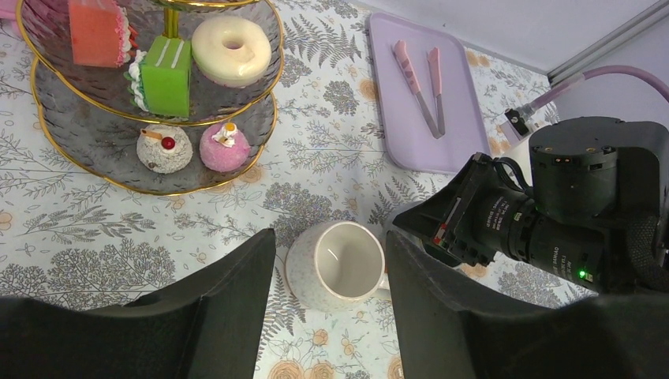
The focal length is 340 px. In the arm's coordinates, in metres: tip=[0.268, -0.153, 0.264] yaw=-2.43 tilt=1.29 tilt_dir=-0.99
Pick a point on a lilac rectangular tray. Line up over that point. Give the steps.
Lilac rectangular tray: pixel (421, 153)
Going straight down, the gripper lands at: (237, 292)
Gap right in the picture ≈ 0.264 m
Gap up in the picture ≈ 0.228 m
Picture right, in the arm's axes = (cos(yaw), sin(yaw)) = (cos(-2.43), sin(-2.43)) = (-0.757, -0.653)
Picture up, in the arm's axes = (-sin(yaw), cos(yaw)) = (0.653, -0.757)
Move = gap right × picture right + gap up × picture up = 0.264 × (-0.757, -0.653) + 0.228 × (0.653, -0.757) = (-0.051, -0.345) m
Goal = tip + move = (0.268, -0.153) + (-0.051, -0.345) = (0.217, -0.498) m
Distance to move = √((-0.051)² + (-0.345)²) = 0.349 m
Already lined up (within 0.02 m)? 0.349 ≥ 0.02, so no
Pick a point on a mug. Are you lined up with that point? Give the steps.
Mug: pixel (335, 260)
Going straight down, the gripper lands at: (237, 292)
Gap right in the picture ≈ 0.114 m
Gap up in the picture ≈ 0.043 m
Picture right, in the arm's axes = (cos(yaw), sin(yaw)) = (cos(-2.43), sin(-2.43)) = (-0.757, -0.653)
Picture up, in the arm's axes = (-sin(yaw), cos(yaw)) = (0.653, -0.757)
Move = gap right × picture right + gap up × picture up = 0.114 × (-0.757, -0.653) + 0.043 × (0.653, -0.757) = (-0.058, -0.107) m
Goal = tip + move = (0.268, -0.153) + (-0.058, -0.107) = (0.210, -0.260) m
Distance to move = √((-0.058)² + (-0.107)²) = 0.122 m
Lined up (within 0.02 m)? 0.122 ≥ 0.02, so no
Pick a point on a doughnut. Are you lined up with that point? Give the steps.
Doughnut: pixel (230, 43)
Going straight down, the gripper lands at: (237, 292)
Gap right in the picture ≈ -0.051 m
Gap up in the picture ≈ 0.195 m
Picture right, in the arm's axes = (cos(yaw), sin(yaw)) = (cos(-2.43), sin(-2.43)) = (-0.757, -0.653)
Picture up, in the arm's axes = (-sin(yaw), cos(yaw)) = (0.653, -0.757)
Move = gap right × picture right + gap up × picture up = -0.051 × (-0.757, -0.653) + 0.195 × (0.653, -0.757) = (0.166, -0.114) m
Goal = tip + move = (0.268, -0.153) + (0.166, -0.114) = (0.434, -0.267) m
Distance to move = √(0.166² + (-0.114)²) = 0.201 m
Lined up (within 0.02 m)? 0.201 ≥ 0.02, so no
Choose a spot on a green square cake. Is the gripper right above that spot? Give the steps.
Green square cake: pixel (166, 65)
Going straight down, the gripper lands at: (237, 292)
Gap right in the picture ≈ -0.093 m
Gap up in the picture ≈ 0.143 m
Picture right, in the arm's axes = (cos(yaw), sin(yaw)) = (cos(-2.43), sin(-2.43)) = (-0.757, -0.653)
Picture up, in the arm's axes = (-sin(yaw), cos(yaw)) = (0.653, -0.757)
Move = gap right × picture right + gap up × picture up = -0.093 × (-0.757, -0.653) + 0.143 × (0.653, -0.757) = (0.164, -0.048) m
Goal = tip + move = (0.268, -0.153) + (0.164, -0.048) = (0.432, -0.201) m
Distance to move = √(0.164² + (-0.048)²) = 0.171 m
Lined up (within 0.02 m)? 0.171 ≥ 0.02, so no
